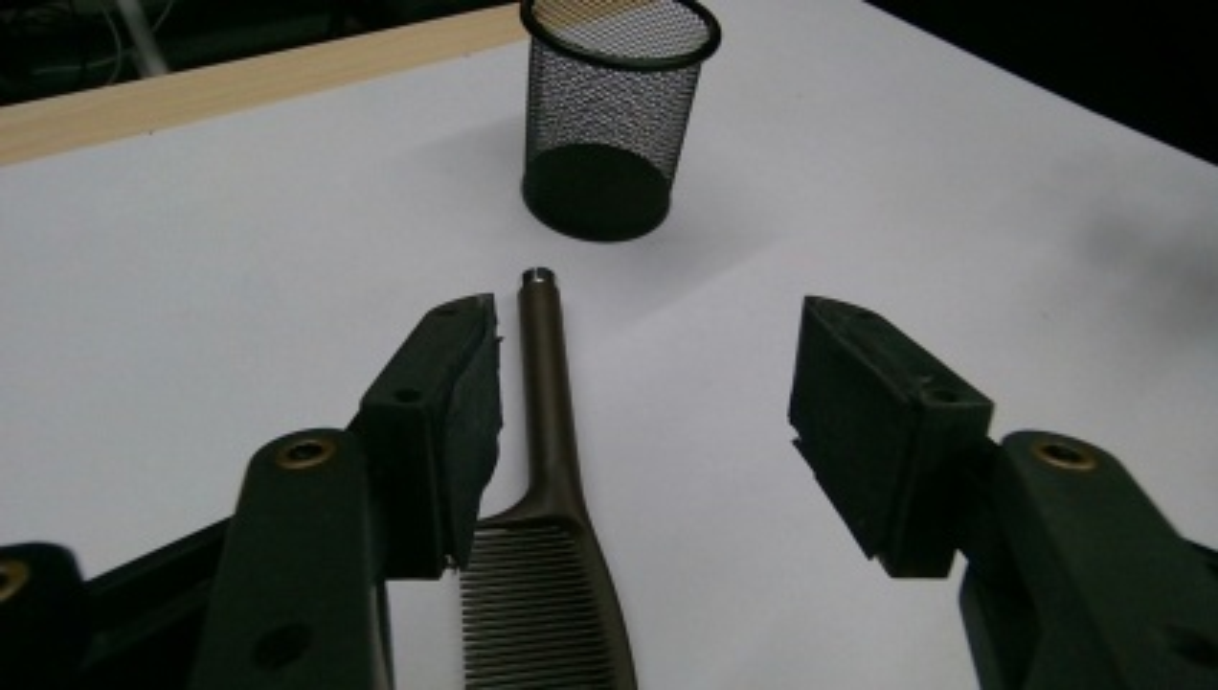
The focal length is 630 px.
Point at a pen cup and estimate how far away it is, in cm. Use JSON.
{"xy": [616, 116], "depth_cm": 27.4}
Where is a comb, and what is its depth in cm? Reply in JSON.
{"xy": [552, 573], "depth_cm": 20.5}
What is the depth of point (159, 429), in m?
0.228
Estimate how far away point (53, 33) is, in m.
1.521
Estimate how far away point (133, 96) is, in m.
0.391
